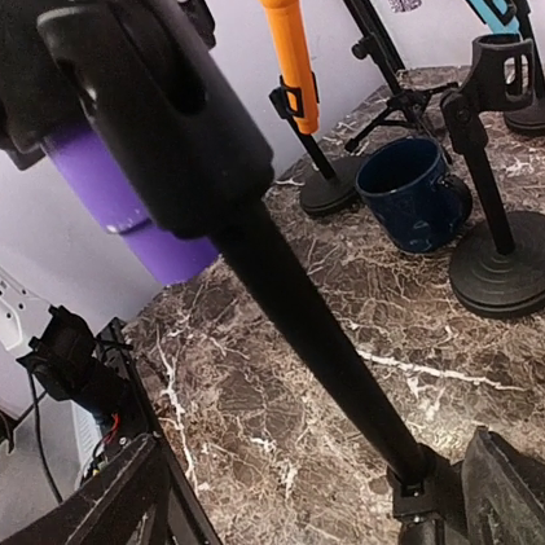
**Question:** Which sideways error, left or right from the camera's view, does the navy mug near (421,202) have when the gripper is the reference?
**Answer:** Right

**Question:** If a wipe transition reveals the image starting from the right edge, is the gripper revealed after or before the navy mug near (421,202)?
**Answer:** After

